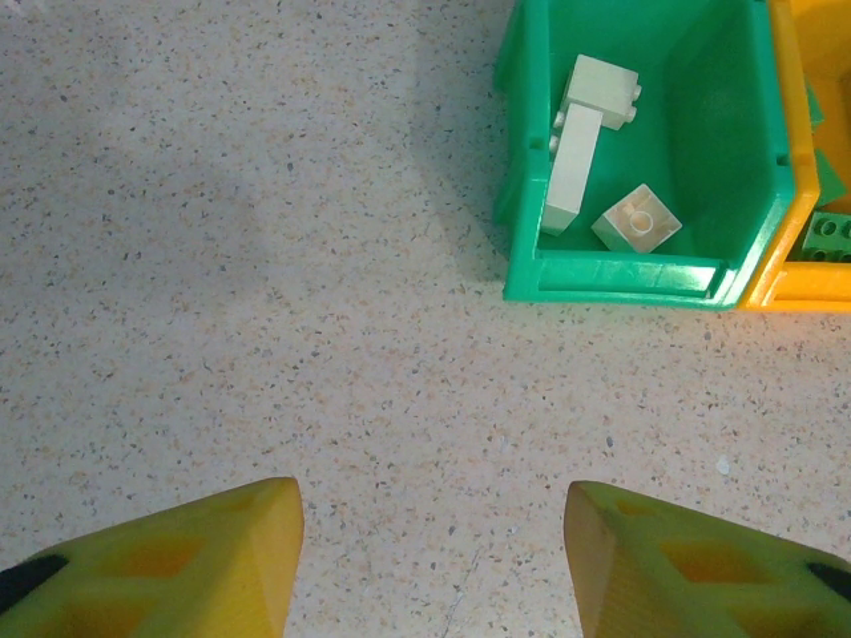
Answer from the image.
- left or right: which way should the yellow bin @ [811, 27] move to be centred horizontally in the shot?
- left
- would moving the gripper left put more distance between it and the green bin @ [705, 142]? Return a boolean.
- true
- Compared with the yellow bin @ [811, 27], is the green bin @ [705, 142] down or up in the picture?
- down
